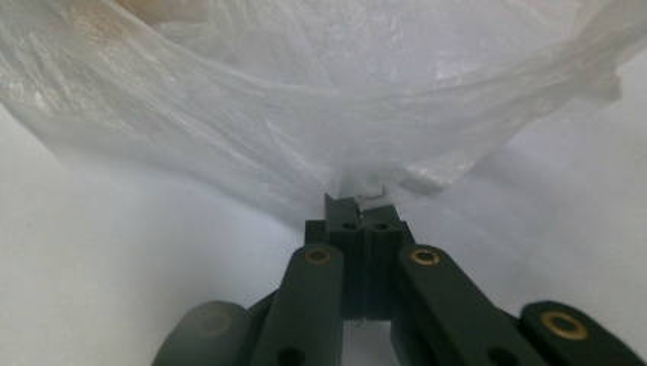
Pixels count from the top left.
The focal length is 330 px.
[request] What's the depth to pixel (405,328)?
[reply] 7.2 centimetres
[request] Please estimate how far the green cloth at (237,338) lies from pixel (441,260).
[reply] No green cloth in this image
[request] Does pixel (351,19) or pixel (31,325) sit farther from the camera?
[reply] Pixel (351,19)
